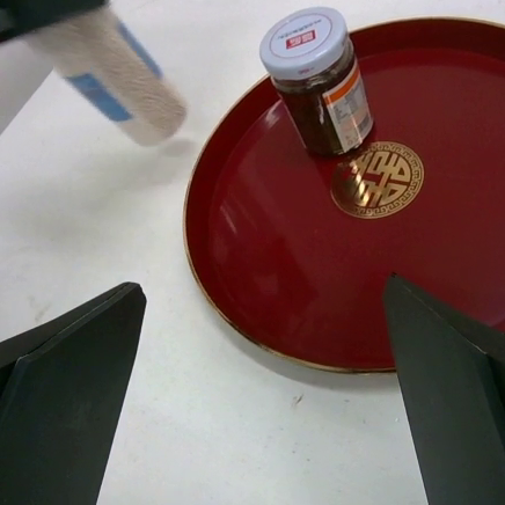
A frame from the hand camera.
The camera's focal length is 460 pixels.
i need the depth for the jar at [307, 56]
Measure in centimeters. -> 29.2 cm
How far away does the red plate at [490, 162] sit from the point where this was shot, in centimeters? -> 31.3 cm
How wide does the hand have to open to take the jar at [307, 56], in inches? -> 2.2 in
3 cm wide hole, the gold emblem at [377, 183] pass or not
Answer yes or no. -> no
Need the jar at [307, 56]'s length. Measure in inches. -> 4.2 in
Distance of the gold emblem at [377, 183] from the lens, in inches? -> 13.3 in
